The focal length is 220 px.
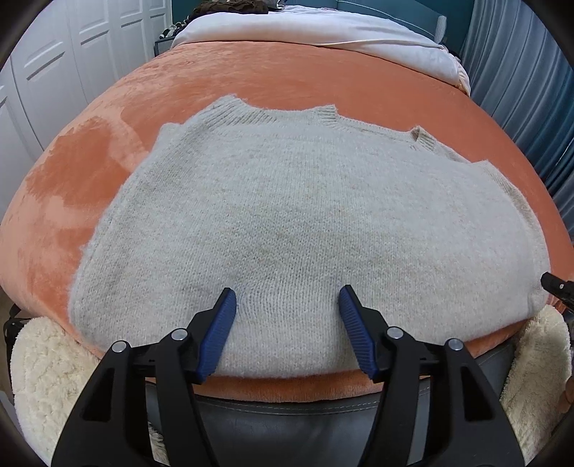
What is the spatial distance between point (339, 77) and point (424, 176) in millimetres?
381

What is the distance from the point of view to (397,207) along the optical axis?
148 millimetres

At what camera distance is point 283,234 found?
12.8cm

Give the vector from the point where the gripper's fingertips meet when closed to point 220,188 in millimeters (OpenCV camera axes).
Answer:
(-44, -65, 12)

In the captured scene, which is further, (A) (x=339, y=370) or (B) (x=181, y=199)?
(B) (x=181, y=199)

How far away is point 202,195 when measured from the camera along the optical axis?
0.138 m

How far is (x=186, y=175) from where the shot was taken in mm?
146

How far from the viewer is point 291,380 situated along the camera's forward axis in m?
0.115

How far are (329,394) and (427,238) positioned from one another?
0.126m

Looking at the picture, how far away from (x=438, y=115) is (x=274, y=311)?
59.1 cm

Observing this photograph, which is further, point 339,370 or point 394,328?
point 339,370

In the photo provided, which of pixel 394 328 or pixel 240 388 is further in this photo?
pixel 240 388

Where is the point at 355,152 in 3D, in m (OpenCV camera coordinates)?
(0.062, -0.072, 0.183)

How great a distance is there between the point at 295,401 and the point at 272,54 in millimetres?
746

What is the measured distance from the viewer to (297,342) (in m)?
0.099

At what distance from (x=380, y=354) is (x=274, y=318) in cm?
5.6

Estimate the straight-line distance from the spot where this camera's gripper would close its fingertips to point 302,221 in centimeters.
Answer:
4.3

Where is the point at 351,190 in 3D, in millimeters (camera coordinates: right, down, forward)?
(46, -30, 151)

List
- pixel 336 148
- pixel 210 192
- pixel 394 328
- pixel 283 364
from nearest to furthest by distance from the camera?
pixel 394 328 < pixel 283 364 < pixel 210 192 < pixel 336 148

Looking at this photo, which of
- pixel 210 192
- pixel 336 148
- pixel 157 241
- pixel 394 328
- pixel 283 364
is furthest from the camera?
pixel 336 148

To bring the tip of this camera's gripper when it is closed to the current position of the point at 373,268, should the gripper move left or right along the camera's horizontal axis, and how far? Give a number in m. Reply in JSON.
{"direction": "right", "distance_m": 0.051}

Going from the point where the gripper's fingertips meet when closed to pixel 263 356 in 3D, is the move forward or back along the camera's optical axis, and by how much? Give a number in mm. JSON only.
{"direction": "back", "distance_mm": 35}

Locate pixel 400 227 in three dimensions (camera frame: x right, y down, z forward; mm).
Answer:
(77, -4, 137)

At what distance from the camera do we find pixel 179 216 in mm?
128

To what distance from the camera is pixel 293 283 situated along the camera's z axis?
11.5cm

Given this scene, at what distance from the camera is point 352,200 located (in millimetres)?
145

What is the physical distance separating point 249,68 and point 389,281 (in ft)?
1.648
